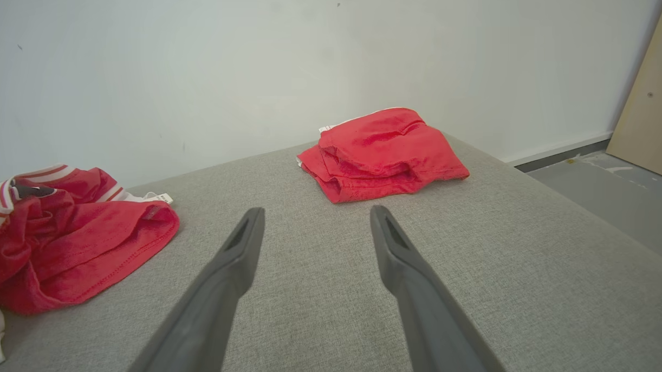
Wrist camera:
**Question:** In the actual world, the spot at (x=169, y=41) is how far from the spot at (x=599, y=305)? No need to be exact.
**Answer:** 69 centimetres

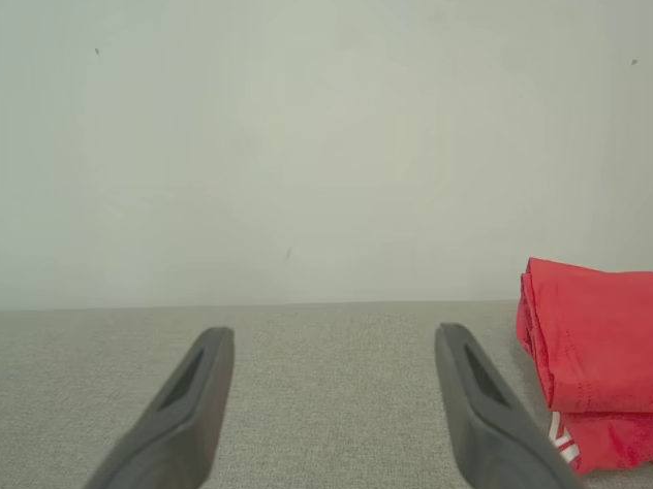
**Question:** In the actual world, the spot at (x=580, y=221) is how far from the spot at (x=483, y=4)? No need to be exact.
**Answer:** 26 centimetres

